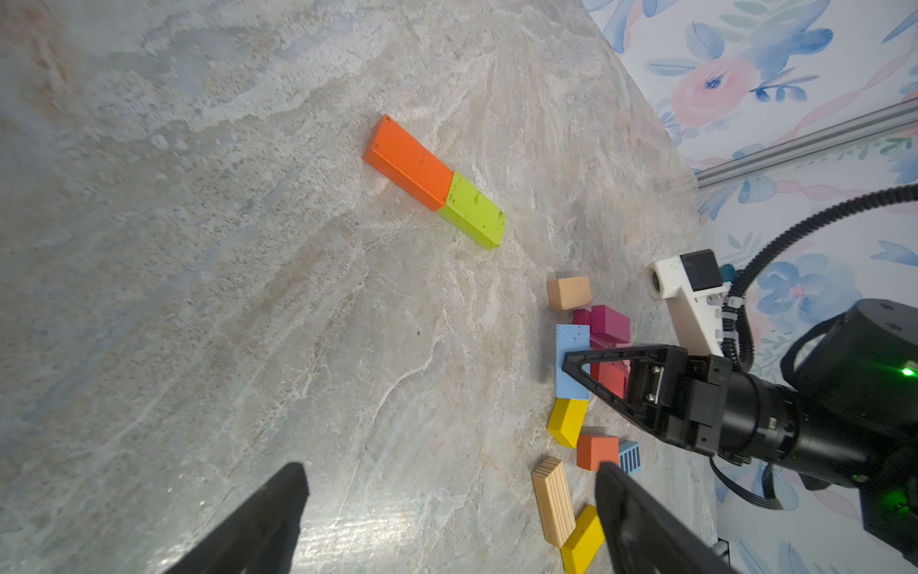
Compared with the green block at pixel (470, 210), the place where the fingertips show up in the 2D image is lower.
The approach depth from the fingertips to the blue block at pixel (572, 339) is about 19 centimeters.
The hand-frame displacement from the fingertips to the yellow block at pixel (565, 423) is 11 centimeters right, 15 centimeters down and 15 centimeters forward.
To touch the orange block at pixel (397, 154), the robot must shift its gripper 4 centimeters left, 7 centimeters up and 16 centimeters forward.
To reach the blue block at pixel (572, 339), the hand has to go right.
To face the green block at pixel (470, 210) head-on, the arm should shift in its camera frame up.
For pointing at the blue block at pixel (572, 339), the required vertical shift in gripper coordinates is down.
